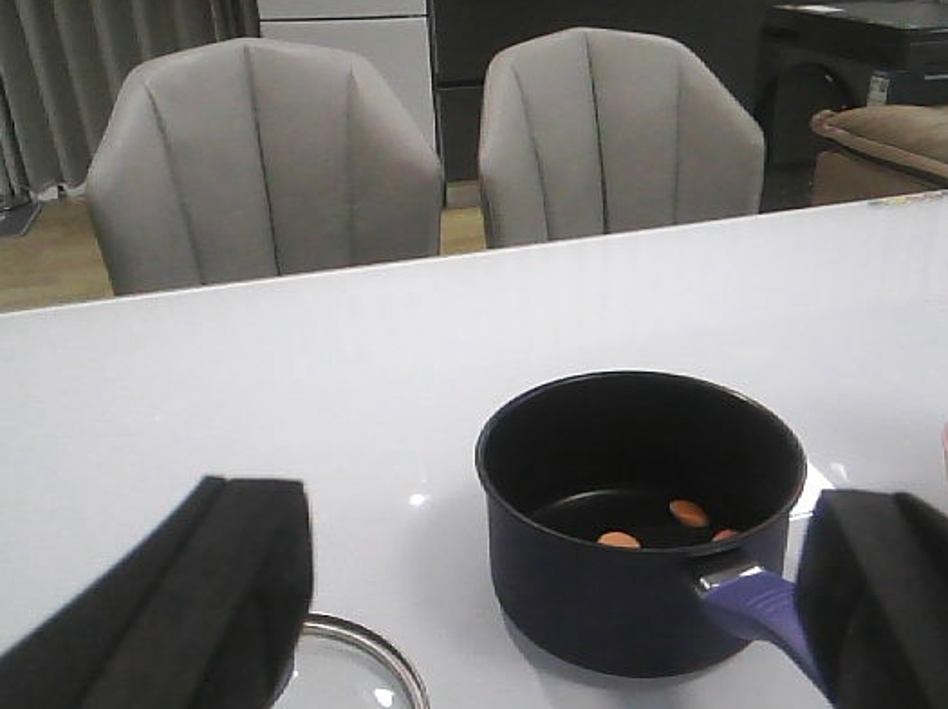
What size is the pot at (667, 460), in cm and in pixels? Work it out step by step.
Actual span: about 14.0 cm
Edge pixels: (490, 526), (786, 526)
Span in pixels = 786 - 490 = 296 px
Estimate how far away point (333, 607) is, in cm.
48.1
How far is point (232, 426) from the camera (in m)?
0.65
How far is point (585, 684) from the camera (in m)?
0.43
